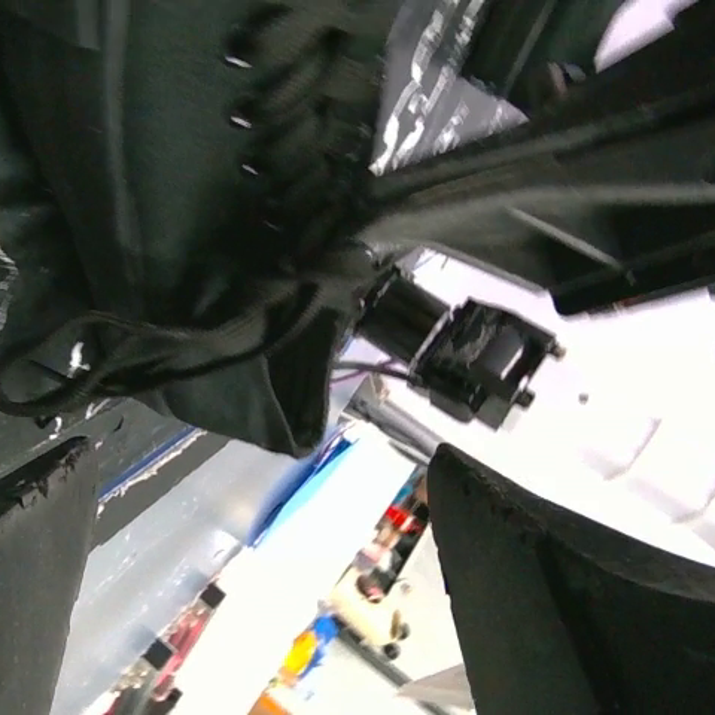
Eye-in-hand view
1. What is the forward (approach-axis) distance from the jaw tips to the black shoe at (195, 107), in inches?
Approximately 1.6 in.
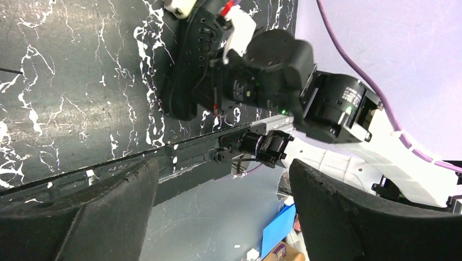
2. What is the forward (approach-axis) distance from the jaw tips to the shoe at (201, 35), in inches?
Approximately 12.6 in.
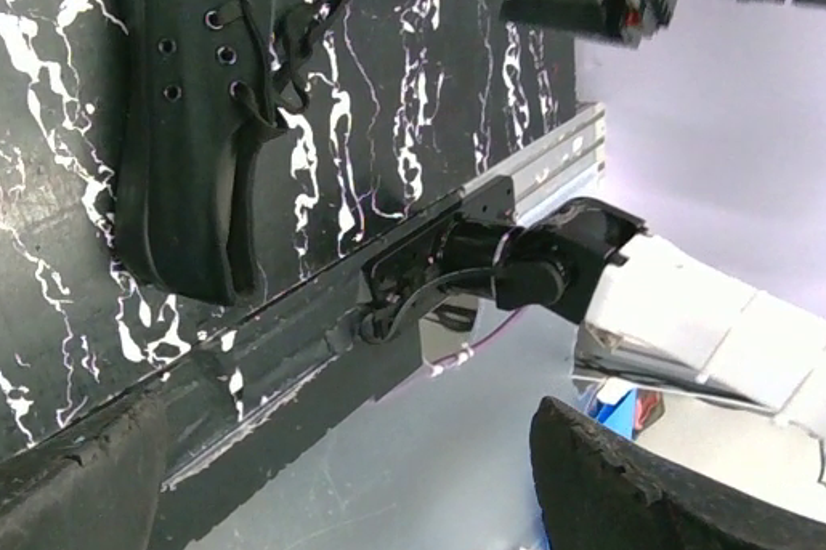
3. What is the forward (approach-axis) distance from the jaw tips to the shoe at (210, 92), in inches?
Approximately 7.8 in.
